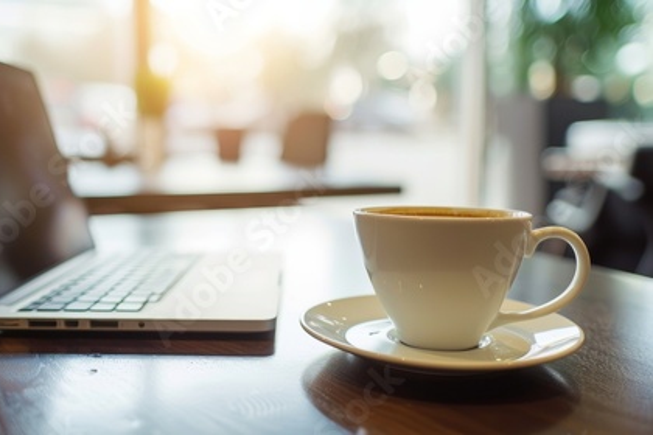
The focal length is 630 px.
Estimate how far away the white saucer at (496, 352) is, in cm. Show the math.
Edges: (299, 320), (580, 347)
Real size ≈ 18.9 cm
Size in pixels = √((580 − 299)² + (347 − 320)²) = 282 px
Depth = focal length × real size / size in pixels = 630 × 18.9 / 282 = 42.2 cm
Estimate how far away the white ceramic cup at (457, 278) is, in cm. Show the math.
Edges: (364, 266), (590, 266)
Real size ≈ 14.4 cm
Size in pixels = 590 − 364 = 226 px
Depth = focal length × real size / size in pixels = 630 × 14.4 / 226 = 40.1 cm
